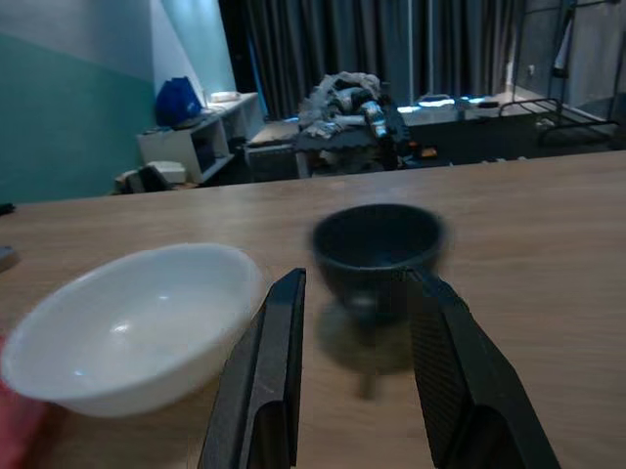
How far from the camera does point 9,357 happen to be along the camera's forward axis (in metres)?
0.226

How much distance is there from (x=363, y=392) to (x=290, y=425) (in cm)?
17.1

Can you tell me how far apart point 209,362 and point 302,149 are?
166.5cm

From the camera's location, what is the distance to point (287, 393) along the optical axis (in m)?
0.066

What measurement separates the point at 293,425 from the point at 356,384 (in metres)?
0.174

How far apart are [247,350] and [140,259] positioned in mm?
293

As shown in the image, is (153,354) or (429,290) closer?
(429,290)

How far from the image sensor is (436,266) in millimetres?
244

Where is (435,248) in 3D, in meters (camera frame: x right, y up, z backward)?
(0.074, -0.010, -0.244)

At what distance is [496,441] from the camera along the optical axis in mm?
65

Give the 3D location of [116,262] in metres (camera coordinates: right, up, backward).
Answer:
(-0.161, -0.024, -0.319)

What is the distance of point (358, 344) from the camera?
26.1cm

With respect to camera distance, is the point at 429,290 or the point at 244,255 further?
the point at 244,255

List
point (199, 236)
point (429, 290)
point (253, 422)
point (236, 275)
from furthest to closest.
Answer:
point (199, 236) → point (236, 275) → point (429, 290) → point (253, 422)

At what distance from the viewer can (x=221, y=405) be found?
68 mm

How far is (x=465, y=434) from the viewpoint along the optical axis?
2.72 inches

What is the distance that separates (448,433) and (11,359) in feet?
0.830

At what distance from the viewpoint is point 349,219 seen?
0.299 m

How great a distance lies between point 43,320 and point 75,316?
2.3 cm

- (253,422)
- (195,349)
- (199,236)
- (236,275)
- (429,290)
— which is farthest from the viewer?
(199,236)

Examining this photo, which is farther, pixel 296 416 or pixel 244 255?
pixel 244 255

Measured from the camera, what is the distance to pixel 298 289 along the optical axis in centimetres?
9.0

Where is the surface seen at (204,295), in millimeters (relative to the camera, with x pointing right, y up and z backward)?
(-86, -49, -309)
